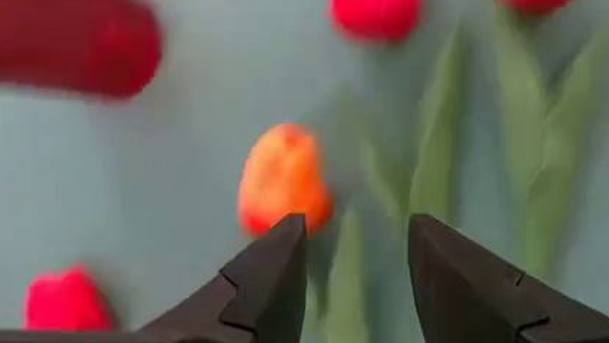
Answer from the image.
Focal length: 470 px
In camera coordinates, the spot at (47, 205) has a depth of 10.3 inches.
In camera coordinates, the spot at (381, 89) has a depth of 7.7 inches.
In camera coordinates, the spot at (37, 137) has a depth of 10.5 inches.
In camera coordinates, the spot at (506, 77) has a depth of 6.5 inches.
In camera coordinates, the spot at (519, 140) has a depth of 6.6 inches.
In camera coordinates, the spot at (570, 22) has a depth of 6.6 inches.
